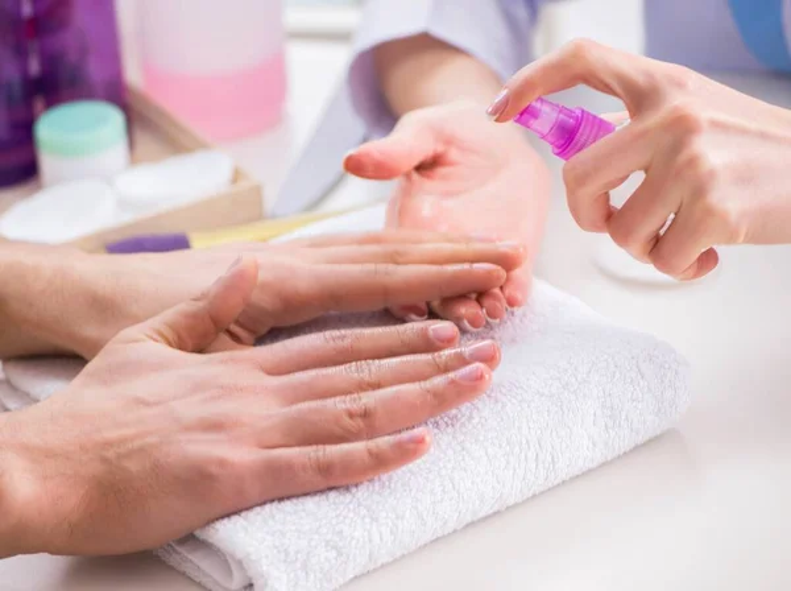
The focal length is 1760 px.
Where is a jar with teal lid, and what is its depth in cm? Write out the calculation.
Location: (81, 141)
Edges: (36, 153), (127, 131)
Apparent span = sqrt((127 - 36)**2 + (153 - 131)**2) = 94 px
Real span ~ 6.0 cm
Depth = focal length * real span / apparent span = 1760 * 6.0 / 94 = 112.3 cm
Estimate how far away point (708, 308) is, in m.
0.973
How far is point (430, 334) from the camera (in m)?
0.861
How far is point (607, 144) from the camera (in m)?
0.820
